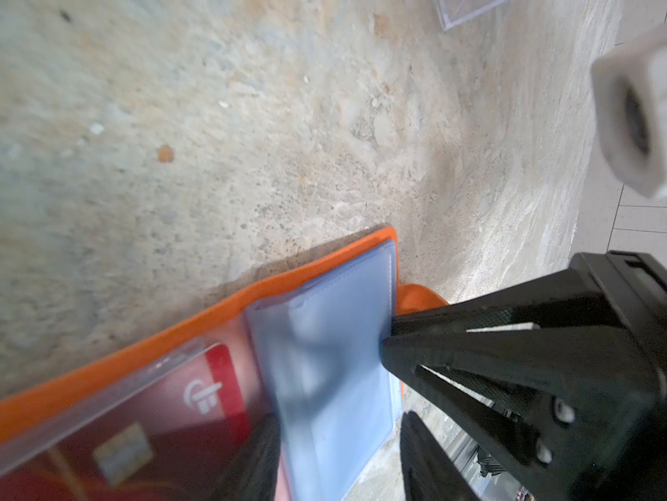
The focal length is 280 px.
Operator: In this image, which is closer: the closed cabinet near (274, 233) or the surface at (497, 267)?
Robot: Can't see any closed cabinet
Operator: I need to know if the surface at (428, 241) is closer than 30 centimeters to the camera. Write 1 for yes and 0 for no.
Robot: 1
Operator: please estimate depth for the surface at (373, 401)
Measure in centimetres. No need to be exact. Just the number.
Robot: 13
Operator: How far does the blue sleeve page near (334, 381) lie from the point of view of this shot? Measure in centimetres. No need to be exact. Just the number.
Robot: 10
